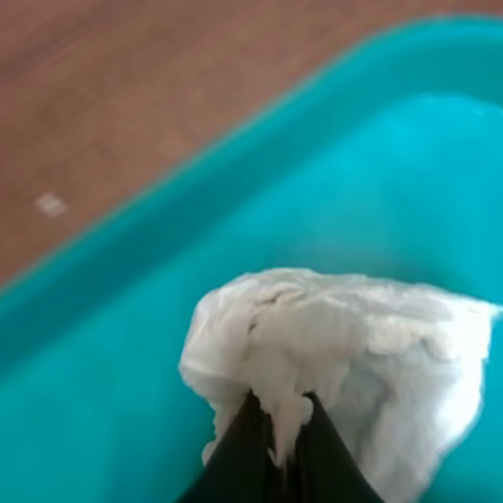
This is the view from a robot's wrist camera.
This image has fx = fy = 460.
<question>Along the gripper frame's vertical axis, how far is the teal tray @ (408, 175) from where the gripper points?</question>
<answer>up: 3.7cm</answer>
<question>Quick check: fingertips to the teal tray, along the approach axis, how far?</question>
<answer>5.0cm</answer>
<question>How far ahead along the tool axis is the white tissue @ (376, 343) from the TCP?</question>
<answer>0.8cm</answer>
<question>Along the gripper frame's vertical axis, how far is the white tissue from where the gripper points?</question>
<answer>up: 1.2cm</answer>
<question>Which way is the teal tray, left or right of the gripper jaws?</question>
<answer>right</answer>
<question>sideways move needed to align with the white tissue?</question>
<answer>right: 2.1cm</answer>
